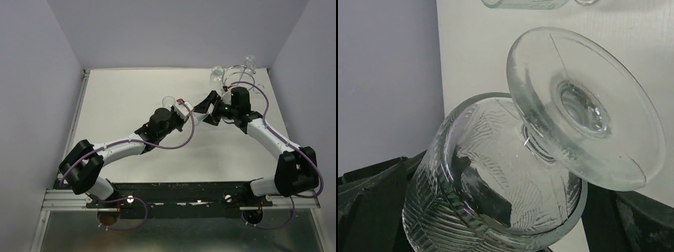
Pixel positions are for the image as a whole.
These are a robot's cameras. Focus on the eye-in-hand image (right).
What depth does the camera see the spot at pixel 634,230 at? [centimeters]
8.1 centimeters
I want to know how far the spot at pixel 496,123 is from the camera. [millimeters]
128 millimeters
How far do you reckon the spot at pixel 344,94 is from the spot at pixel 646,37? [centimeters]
67.6 centimeters
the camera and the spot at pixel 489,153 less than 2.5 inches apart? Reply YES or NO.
NO
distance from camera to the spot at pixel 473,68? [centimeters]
56.7 centimeters
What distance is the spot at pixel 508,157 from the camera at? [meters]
0.122 meters
